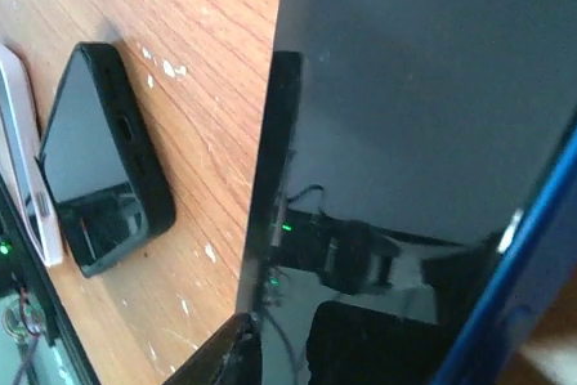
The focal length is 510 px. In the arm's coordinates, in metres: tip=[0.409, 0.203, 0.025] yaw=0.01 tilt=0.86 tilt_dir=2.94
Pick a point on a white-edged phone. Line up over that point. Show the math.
White-edged phone: pixel (4, 67)
Going straight down, the gripper lands at: (337, 334)
Offset right in the picture ~ -0.297 m
Offset up in the picture ~ 0.025 m
Picture right, in the arm's axes = (cos(yaw), sin(yaw)) = (cos(0.01), sin(0.01)) = (1.000, 0.010)
Picture up, in the arm's axes = (-sin(yaw), cos(yaw)) = (-0.010, 1.000)
Move = offset right * picture right + offset up * picture up = -0.297 * (1.000, 0.010) + 0.025 * (-0.010, 1.000) = (-0.297, 0.022) m
New position = tip + move = (0.409, 0.203) + (-0.297, 0.022) = (0.112, 0.225) m
Length of the move = sqrt((-0.297)**2 + 0.022**2) = 0.298 m
Lined up already (within 0.02 m)? 0.298 >= 0.02, so no
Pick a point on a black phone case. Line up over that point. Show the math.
Black phone case: pixel (102, 58)
Going straight down, the gripper lands at: (337, 334)
Offset right in the picture ~ -0.126 m
Offset up in the picture ~ 0.042 m
Picture right, in the arm's axes = (cos(yaw), sin(yaw)) = (cos(0.01), sin(0.01)) = (1.000, 0.010)
Picture up, in the arm's axes = (-sin(yaw), cos(yaw)) = (-0.010, 1.000)
Move = offset right * picture right + offset up * picture up = -0.126 * (1.000, 0.010) + 0.042 * (-0.010, 1.000) = (-0.126, 0.041) m
New position = tip + move = (0.409, 0.203) + (-0.126, 0.041) = (0.283, 0.244) m
Length of the move = sqrt((-0.126)**2 + 0.041**2) = 0.133 m
Lined up already (within 0.02 m)? 0.133 >= 0.02, so no
